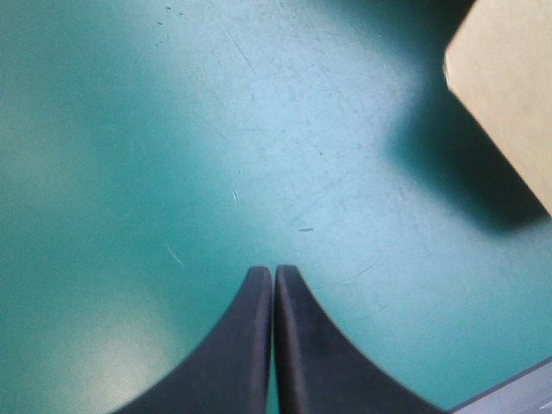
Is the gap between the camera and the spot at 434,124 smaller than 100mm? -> No
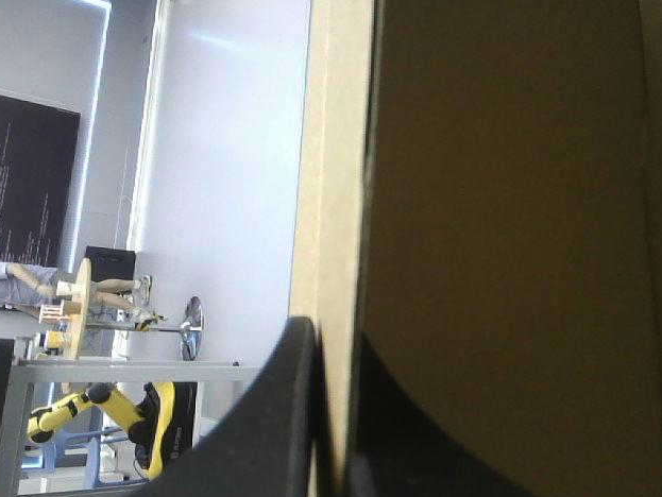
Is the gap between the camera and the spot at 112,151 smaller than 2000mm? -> No
